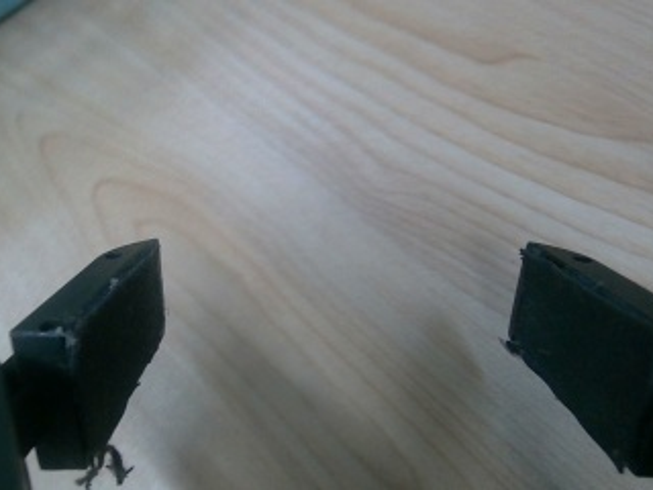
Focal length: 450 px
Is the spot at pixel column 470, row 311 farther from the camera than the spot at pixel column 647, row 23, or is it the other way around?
The spot at pixel column 647, row 23

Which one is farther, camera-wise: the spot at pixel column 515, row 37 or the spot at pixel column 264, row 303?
The spot at pixel column 515, row 37

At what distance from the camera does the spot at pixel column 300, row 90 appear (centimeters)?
Roughly 15.2 cm

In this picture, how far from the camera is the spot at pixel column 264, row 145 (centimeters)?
Roughly 14.3 cm

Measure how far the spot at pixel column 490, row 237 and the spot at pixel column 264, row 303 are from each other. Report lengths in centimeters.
Roughly 6.8 cm

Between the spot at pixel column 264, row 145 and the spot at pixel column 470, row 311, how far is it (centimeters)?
Roughly 8.0 cm

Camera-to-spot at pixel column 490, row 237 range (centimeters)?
Roughly 13.2 cm

